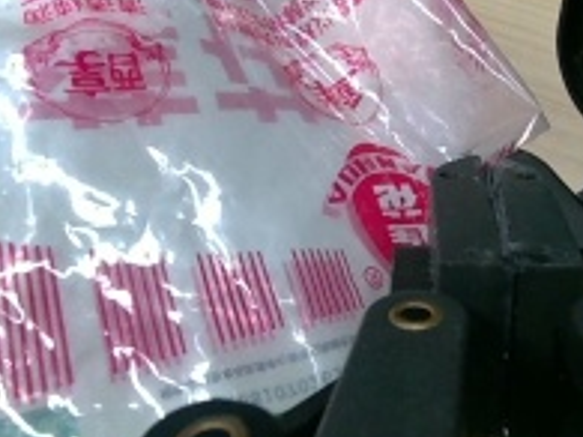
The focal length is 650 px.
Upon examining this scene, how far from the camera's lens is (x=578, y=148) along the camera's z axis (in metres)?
0.24

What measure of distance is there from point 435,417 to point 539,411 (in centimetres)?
2.8

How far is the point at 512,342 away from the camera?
77 millimetres

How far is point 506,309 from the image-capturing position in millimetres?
76

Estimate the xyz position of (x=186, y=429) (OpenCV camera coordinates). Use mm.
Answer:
(-9, 19, 63)

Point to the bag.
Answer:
[168,112]

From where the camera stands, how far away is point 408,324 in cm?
7.0

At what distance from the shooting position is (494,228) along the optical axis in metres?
0.08

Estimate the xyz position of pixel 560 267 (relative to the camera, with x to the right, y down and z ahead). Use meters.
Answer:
(0.032, 0.006, 0.074)

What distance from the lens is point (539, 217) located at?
8.5 centimetres

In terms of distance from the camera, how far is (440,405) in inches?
2.27

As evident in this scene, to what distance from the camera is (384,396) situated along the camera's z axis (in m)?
0.06
